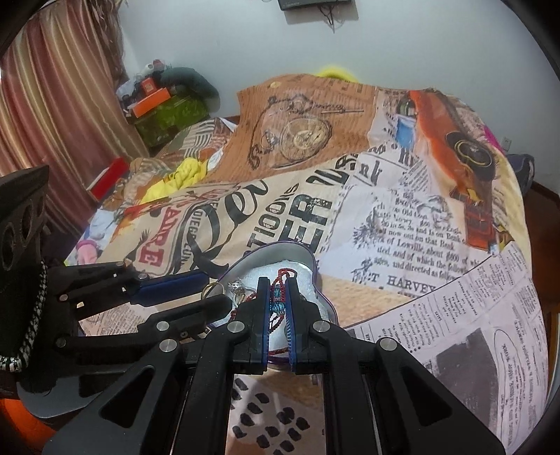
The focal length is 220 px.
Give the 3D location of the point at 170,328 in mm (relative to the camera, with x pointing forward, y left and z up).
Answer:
(95, 53, -50)

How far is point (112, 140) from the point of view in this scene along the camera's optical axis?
1279 mm

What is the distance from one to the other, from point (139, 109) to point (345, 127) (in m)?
1.414

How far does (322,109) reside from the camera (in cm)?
46.3

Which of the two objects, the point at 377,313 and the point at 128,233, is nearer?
the point at 377,313

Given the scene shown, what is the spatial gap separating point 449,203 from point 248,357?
262 millimetres

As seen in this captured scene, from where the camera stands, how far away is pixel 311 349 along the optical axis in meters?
0.070

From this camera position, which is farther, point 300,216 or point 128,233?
point 128,233

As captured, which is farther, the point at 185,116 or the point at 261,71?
the point at 185,116

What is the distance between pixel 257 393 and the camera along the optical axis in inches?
4.89

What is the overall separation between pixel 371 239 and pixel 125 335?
209mm

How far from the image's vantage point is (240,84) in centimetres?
128.0

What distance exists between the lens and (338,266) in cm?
19.2

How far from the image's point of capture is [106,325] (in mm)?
186

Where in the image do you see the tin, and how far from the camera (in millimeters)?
(311,290), 163 millimeters

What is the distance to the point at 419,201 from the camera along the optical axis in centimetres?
20.1

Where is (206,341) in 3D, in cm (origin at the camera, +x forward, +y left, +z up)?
(6.9, 2.4, -4.0)

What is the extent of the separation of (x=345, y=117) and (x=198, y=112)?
1.439 meters
